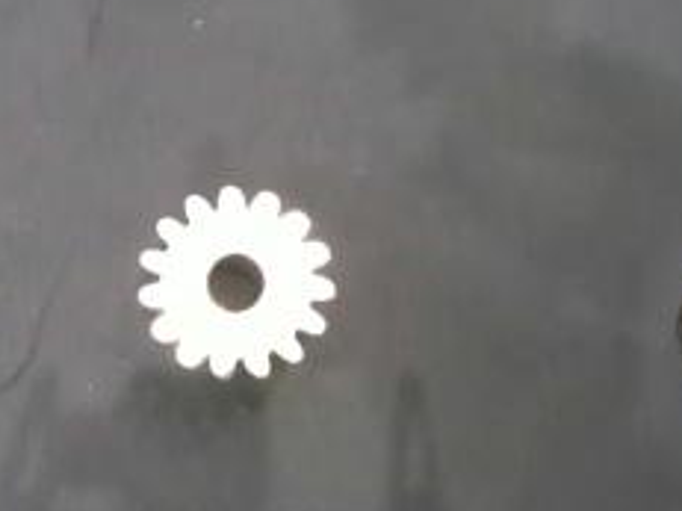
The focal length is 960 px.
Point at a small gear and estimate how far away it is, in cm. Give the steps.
Position in the image: (243, 243)
Edge pixels: (231, 374), (244, 197)
Apparent size = √((244 − 231)² + (374 − 197)²) = 177 px
Actual size ≈ 4.6 cm
Depth = focal length × actual size ÷ apparent size = 960 × 4.6 ÷ 177 = 24.9 cm
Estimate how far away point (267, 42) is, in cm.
28.0
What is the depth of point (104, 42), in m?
0.28
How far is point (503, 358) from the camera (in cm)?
27.9
